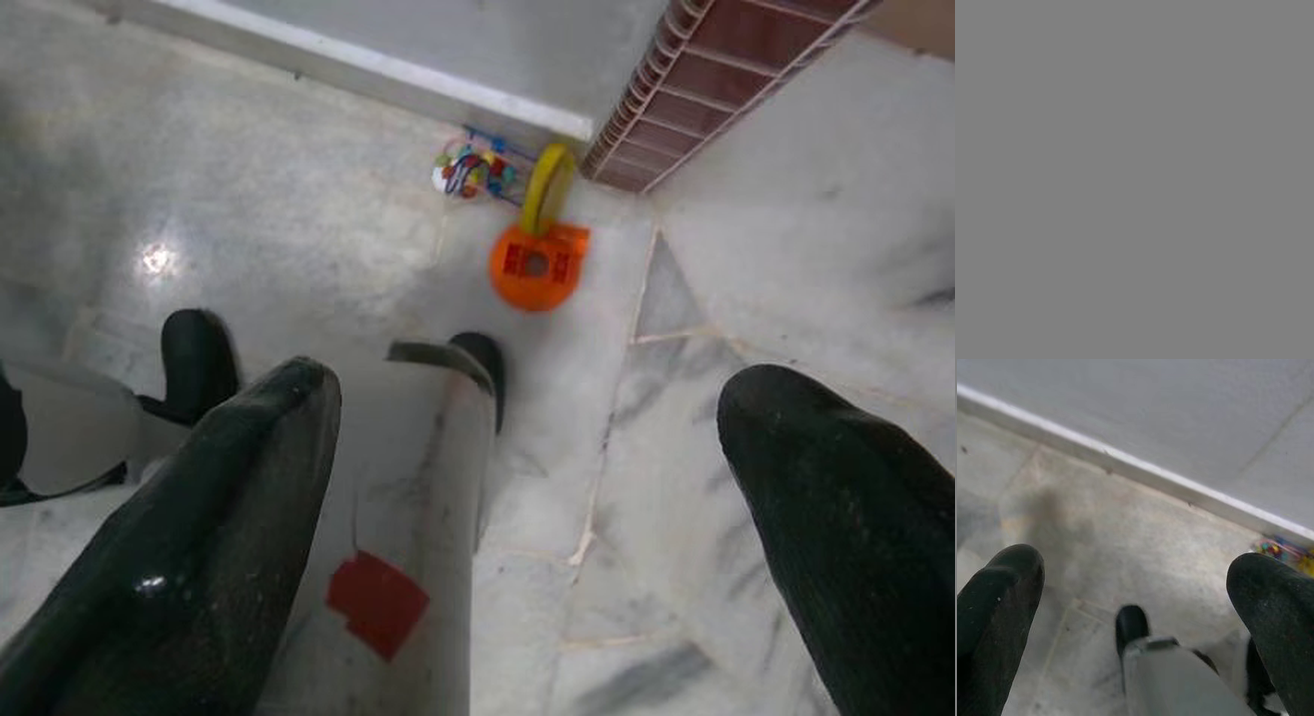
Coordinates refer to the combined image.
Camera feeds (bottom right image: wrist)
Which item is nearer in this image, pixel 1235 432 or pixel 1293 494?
pixel 1235 432

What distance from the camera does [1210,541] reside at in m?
0.694

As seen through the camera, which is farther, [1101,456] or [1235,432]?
[1101,456]

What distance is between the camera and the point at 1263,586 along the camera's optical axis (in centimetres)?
8.6

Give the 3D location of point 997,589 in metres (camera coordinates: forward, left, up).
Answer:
(0.067, 0.031, -0.012)

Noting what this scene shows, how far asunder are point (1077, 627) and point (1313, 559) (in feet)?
1.673

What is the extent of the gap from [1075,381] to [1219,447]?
0.788 feet

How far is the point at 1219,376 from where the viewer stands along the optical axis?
34.4 cm

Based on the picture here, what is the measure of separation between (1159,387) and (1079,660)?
53.2cm

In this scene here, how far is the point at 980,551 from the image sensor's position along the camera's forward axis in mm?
649

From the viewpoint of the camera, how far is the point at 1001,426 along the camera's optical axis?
27.19 inches

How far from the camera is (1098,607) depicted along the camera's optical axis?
2.135 feet

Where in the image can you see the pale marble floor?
[1098, 530]

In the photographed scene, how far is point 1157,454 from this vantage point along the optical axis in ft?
1.866

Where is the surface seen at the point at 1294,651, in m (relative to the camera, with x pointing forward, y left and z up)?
(0.073, -0.037, -0.027)

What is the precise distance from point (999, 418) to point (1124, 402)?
0.355 meters

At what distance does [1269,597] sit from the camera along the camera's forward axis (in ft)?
0.270

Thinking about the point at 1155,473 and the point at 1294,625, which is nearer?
the point at 1294,625
